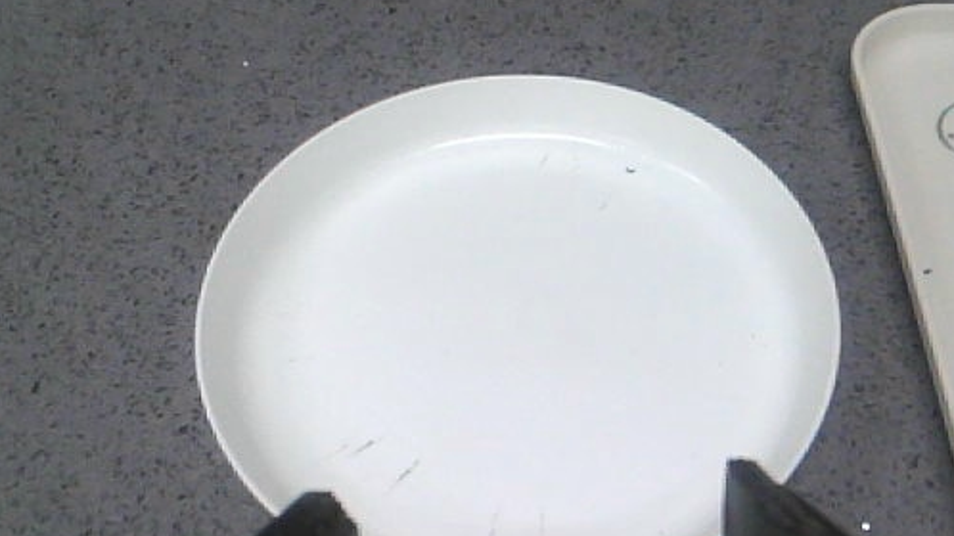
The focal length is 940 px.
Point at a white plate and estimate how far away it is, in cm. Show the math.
Location: (502, 316)
Edges: (196, 339), (838, 339)
Apparent size = 838 − 196 = 642 px
Actual size ≈ 18.1 cm
Depth = focal length × actual size ÷ apparent size = 940 × 18.1 ÷ 642 = 26.5 cm
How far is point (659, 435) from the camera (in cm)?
26.7
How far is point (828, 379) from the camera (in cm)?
25.4
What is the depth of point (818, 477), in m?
0.260
